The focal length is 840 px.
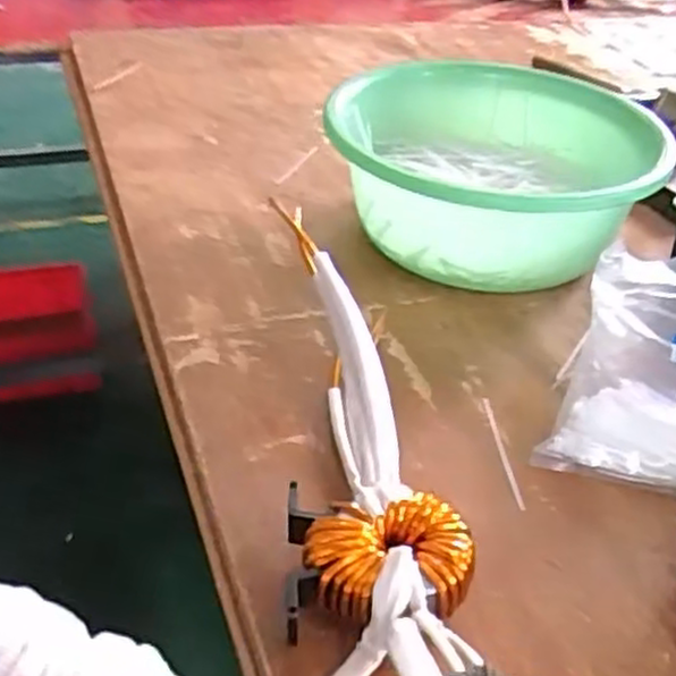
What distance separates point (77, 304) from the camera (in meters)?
1.914

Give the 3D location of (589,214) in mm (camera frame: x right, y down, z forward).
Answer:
(203, -97, 675)

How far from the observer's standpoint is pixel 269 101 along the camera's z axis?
1122 mm

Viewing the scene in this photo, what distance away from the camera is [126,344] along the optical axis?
177.8cm

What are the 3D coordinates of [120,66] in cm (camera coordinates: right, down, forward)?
(-28.0, -34.8, 116.3)

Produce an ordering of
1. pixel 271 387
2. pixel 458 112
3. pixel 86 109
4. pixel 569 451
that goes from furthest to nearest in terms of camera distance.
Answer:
pixel 86 109
pixel 458 112
pixel 271 387
pixel 569 451

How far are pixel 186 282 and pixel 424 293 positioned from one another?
0.692ft

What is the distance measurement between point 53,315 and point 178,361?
1.352 metres

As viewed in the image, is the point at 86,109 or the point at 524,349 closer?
the point at 524,349

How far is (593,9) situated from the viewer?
1.647 metres

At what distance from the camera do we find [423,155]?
34.48 inches

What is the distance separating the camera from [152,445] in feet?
5.562

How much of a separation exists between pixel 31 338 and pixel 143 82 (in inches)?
34.73

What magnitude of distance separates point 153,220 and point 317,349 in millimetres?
252

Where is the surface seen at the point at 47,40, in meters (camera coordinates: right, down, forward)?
(-0.410, -0.416, 1.280)

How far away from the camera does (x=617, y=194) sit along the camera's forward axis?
26.72 inches

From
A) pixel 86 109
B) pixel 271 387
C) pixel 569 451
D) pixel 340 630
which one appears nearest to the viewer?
pixel 340 630

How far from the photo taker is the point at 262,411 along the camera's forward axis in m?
0.615

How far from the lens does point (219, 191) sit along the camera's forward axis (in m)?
0.890

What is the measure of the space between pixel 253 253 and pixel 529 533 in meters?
0.405

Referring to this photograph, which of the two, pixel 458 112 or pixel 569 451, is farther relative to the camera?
pixel 458 112

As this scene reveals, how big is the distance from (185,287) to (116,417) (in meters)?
1.020

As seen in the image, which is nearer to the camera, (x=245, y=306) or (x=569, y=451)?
(x=569, y=451)
